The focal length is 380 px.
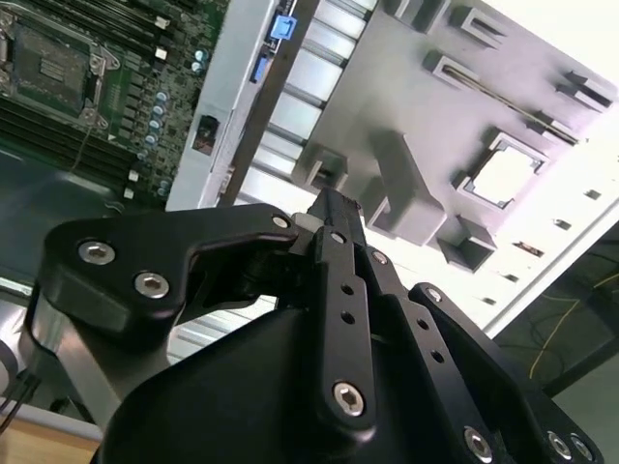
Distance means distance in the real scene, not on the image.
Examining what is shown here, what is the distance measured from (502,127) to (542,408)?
31.4cm

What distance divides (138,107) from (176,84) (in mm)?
41

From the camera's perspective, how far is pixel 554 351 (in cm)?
165.4

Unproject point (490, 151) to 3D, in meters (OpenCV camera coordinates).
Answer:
(0.168, -0.072, 0.349)

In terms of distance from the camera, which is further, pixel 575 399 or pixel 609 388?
pixel 575 399

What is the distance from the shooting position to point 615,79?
0.321 meters

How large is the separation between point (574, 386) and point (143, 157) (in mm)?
2100

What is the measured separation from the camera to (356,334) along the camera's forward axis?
0.079 meters

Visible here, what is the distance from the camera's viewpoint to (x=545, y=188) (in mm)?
378

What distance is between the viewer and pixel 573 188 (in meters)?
0.377

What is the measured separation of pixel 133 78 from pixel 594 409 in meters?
2.105

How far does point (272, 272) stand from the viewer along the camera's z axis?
4.25 inches

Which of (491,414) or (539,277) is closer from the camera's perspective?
(491,414)

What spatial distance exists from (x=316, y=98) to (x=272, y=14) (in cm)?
18.0

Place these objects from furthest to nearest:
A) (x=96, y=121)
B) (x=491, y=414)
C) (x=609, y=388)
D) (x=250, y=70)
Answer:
(x=609, y=388), (x=96, y=121), (x=250, y=70), (x=491, y=414)

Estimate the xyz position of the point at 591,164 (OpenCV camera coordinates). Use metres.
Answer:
(0.273, -0.063, 0.365)

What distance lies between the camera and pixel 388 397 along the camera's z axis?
76 millimetres

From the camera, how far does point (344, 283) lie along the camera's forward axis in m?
0.095

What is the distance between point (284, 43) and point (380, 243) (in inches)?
8.71

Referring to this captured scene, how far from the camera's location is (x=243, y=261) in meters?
0.104

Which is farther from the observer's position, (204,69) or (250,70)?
(204,69)

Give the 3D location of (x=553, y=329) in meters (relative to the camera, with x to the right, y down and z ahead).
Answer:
(1.026, 0.414, 1.583)

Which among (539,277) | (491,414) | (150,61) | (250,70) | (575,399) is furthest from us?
(575,399)
